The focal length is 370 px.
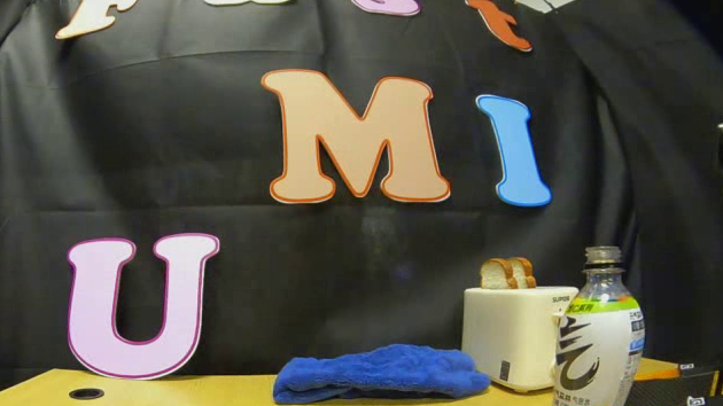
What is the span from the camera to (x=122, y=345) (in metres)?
0.519

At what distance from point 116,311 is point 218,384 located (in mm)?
284

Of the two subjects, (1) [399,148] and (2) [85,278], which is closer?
(2) [85,278]

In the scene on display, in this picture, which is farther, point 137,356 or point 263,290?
point 263,290

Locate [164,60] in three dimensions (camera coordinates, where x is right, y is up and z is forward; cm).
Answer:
(-42.0, 41.8, 73.2)

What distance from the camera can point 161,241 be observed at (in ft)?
2.137

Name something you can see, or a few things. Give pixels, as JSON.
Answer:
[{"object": "uncapped water bottle", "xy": [583, 373]}]

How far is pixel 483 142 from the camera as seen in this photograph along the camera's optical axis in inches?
34.61

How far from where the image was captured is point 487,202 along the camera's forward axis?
33.27 inches

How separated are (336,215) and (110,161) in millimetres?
510

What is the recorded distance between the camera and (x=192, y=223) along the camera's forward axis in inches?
26.83

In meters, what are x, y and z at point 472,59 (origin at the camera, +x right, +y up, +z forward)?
(0.339, 0.471, 0.946)

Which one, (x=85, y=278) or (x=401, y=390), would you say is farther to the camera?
(x=85, y=278)

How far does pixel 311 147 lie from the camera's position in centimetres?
73.0

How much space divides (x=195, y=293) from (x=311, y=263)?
0.784ft

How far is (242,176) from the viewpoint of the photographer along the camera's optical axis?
28.16 inches

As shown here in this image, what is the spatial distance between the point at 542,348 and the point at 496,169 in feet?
1.653

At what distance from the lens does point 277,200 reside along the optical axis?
719 millimetres
